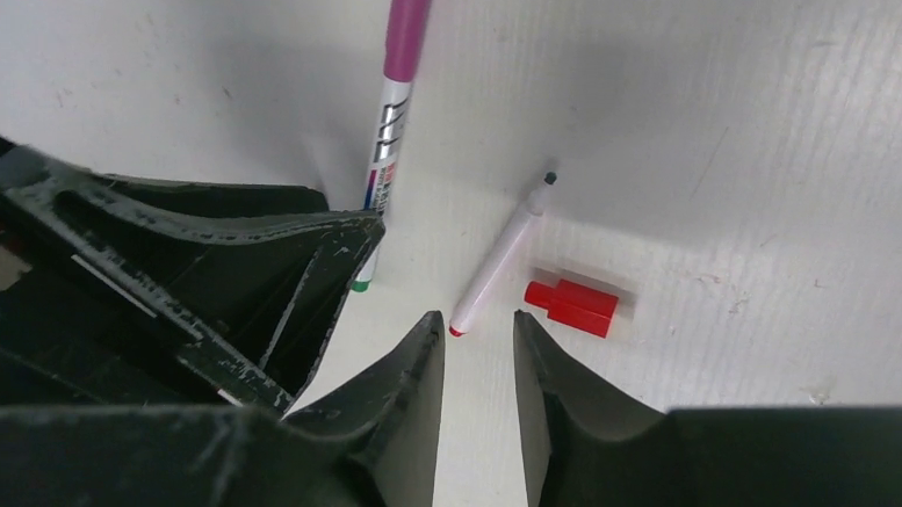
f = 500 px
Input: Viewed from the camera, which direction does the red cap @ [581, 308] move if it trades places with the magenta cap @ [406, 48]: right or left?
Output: left
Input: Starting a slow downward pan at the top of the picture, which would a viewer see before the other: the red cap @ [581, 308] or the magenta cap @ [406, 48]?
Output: the magenta cap
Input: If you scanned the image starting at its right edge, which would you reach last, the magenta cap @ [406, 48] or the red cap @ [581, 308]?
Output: the magenta cap
